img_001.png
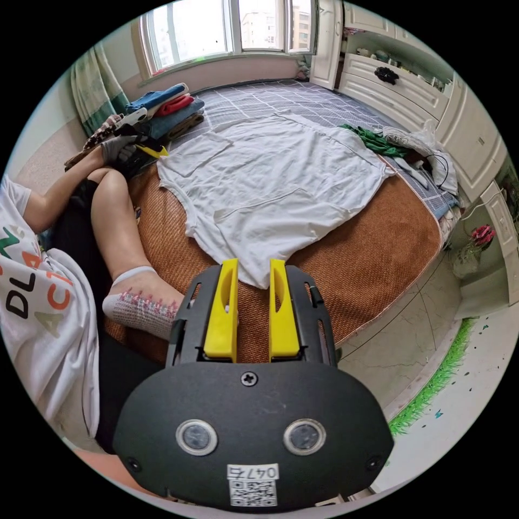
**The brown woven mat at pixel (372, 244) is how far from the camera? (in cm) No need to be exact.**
37

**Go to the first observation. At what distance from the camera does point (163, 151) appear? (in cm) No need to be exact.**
47

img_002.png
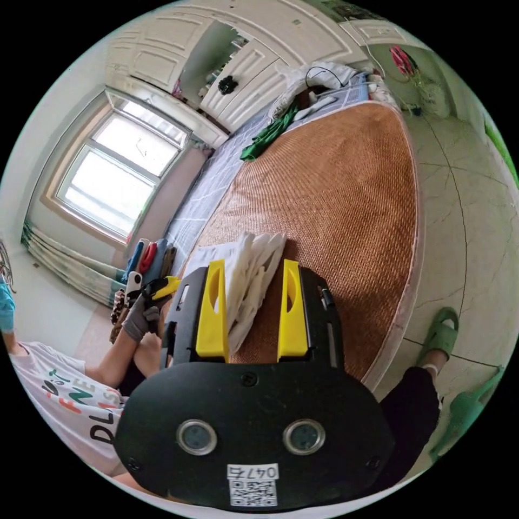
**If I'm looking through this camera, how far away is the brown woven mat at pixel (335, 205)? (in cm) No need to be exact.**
25

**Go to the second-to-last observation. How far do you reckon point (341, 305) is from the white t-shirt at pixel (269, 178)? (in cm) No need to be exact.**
42

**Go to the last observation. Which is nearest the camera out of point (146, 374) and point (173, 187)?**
point (146, 374)

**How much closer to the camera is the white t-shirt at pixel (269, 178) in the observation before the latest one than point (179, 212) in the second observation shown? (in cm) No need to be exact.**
156

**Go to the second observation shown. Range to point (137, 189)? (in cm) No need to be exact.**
204

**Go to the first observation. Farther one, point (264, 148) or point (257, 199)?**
point (264, 148)

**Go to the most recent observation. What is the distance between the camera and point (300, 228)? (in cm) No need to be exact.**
29

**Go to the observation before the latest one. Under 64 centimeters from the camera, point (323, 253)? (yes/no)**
Yes

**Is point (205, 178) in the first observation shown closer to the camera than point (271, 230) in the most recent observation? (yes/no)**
No

